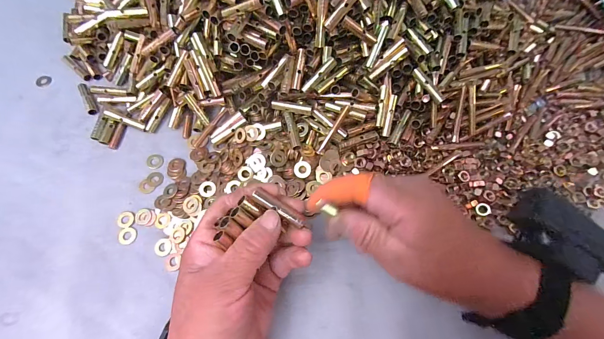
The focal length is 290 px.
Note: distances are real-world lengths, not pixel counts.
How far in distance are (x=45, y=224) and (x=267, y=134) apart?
0.752 ft

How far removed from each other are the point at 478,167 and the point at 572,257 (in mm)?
128

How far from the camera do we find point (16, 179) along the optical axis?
288 millimetres

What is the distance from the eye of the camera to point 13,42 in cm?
36.3

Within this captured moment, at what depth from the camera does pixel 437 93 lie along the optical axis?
0.286 m

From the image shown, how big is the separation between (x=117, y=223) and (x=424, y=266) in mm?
279

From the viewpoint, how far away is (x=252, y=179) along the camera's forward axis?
0.958ft

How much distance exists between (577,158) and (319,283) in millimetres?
294

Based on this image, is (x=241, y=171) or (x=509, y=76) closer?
(x=241, y=171)

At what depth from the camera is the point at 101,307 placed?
0.252 metres

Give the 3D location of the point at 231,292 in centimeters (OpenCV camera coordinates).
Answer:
(-4.3, 7.6, 17.7)

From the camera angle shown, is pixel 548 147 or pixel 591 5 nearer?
pixel 548 147

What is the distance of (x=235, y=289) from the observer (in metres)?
0.178

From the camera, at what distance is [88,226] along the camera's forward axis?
0.919ft

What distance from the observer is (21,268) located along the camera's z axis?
0.851 ft

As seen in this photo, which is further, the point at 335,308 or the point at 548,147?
the point at 548,147

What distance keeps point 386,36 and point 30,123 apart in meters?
0.398

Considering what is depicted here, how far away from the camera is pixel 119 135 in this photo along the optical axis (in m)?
0.319

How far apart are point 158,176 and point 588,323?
16.45 inches

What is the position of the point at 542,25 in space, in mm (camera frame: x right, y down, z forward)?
(288, -174, 345)

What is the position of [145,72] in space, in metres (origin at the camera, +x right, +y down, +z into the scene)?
(-0.176, -0.109, 0.323)

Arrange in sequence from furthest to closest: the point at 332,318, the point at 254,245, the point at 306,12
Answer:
the point at 306,12, the point at 332,318, the point at 254,245

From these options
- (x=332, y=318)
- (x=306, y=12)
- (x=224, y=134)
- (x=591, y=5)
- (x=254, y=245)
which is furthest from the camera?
(x=591, y=5)
